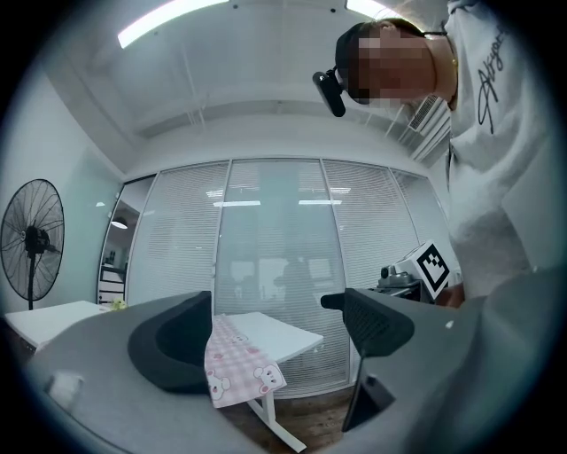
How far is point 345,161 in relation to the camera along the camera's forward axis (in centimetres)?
156.4

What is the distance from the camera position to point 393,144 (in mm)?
1887

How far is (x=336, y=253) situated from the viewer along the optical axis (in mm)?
1129

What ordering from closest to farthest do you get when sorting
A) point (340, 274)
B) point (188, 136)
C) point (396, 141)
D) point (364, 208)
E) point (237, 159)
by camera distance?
point (340, 274)
point (364, 208)
point (237, 159)
point (188, 136)
point (396, 141)

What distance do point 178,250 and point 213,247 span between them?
397 millimetres

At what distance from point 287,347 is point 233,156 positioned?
186.6 centimetres

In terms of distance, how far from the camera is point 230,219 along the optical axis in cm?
121.1

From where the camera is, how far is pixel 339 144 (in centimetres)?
169.5

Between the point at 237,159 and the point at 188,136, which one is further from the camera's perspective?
the point at 188,136

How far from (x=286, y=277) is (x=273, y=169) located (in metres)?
1.148

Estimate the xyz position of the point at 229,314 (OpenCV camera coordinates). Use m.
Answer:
(-0.431, 0.702, 0.907)

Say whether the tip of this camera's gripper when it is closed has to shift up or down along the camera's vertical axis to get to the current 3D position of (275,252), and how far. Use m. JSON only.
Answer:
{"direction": "down", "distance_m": 0.167}

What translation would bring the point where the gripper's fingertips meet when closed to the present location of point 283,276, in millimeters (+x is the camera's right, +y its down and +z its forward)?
(-9, 353, 933)

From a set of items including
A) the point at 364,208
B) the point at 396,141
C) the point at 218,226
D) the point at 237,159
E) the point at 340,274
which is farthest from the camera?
the point at 396,141

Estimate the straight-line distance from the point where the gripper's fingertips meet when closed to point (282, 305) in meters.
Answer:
1.022

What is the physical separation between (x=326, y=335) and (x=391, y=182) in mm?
1994

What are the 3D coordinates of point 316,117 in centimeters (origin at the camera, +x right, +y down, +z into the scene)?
(60.4, -195.9, 197.1)

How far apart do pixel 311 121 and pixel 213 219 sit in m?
2.203

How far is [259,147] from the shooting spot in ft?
5.226

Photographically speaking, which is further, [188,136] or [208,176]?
[188,136]

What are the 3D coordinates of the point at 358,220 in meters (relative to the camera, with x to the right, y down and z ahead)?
(0.771, -0.061, 1.262)

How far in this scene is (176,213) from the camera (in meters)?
1.230

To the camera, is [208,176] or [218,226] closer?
[218,226]

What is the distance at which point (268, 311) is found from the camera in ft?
3.070

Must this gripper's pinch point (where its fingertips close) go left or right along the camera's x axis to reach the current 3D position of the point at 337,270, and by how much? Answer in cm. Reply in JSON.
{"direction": "right", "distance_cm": 45.6}

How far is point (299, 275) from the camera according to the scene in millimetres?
1049

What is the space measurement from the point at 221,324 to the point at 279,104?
9.543 feet
